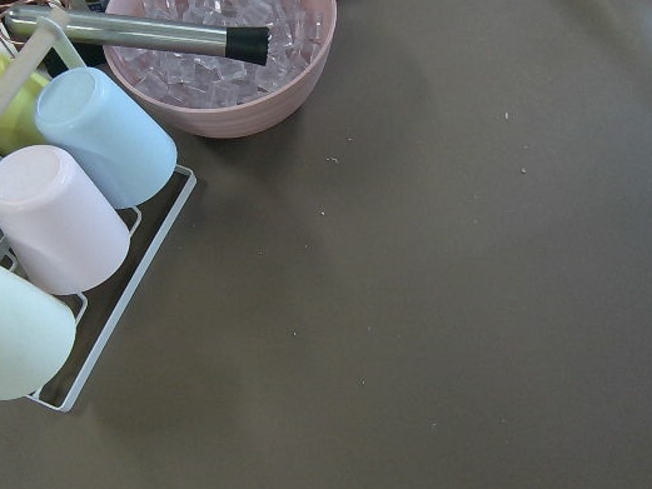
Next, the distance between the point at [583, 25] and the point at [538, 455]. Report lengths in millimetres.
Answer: 411 mm
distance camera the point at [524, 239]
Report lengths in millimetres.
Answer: 490 mm
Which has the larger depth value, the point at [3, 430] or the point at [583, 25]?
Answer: the point at [583, 25]
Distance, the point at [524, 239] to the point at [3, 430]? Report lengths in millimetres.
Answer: 445 mm
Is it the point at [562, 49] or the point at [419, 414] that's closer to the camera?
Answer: the point at [419, 414]
